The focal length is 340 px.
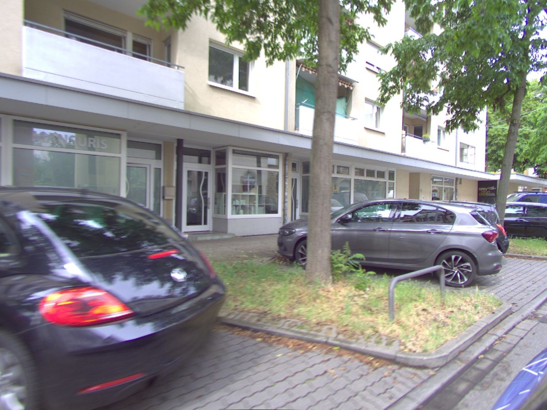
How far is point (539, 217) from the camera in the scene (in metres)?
12.2

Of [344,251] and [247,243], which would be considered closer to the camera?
[344,251]

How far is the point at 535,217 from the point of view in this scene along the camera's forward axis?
40.0ft

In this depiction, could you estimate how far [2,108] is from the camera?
6.76 metres

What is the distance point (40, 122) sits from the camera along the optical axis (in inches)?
294

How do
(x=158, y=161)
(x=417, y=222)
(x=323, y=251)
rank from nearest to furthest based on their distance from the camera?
(x=417, y=222), (x=323, y=251), (x=158, y=161)

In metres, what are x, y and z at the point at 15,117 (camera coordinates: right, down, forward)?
(-5.61, -1.83, 7.16)

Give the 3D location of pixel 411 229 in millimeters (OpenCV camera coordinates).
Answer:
(2529, 436, 6336)

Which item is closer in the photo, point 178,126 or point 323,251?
point 323,251

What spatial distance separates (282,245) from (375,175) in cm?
1109

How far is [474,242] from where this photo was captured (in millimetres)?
6054

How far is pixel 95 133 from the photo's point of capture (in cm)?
836

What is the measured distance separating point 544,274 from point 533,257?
235cm

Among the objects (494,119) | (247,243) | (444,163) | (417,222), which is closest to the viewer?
(417,222)

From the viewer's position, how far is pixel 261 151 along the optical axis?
12.0 meters

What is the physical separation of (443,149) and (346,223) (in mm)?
18705

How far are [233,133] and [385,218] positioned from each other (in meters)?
4.76

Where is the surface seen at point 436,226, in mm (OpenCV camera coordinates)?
(2946, 377, 6290)

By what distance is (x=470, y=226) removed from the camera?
6.14 m

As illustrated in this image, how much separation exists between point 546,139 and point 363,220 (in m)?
30.9

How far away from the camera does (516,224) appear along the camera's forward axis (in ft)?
40.5

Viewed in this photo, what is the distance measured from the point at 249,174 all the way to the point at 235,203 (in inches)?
44.8

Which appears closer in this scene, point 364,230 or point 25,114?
point 364,230
